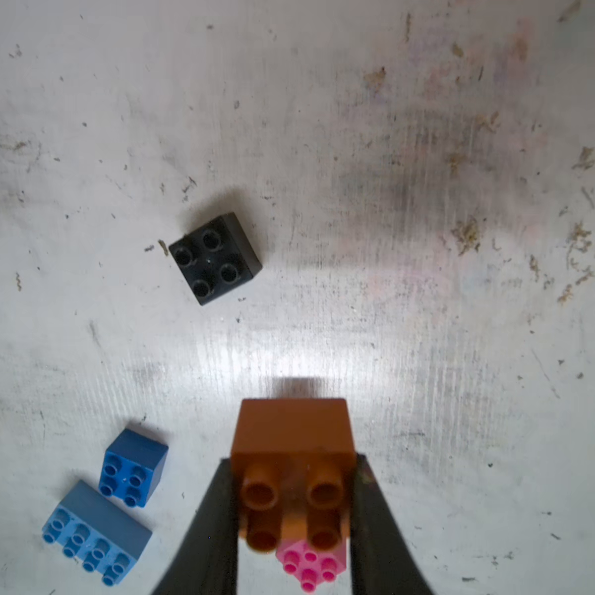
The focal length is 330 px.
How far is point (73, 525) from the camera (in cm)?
22.1
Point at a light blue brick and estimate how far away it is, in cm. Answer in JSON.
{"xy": [98, 536], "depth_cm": 22.3}
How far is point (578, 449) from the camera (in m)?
0.18
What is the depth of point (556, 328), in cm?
16.8
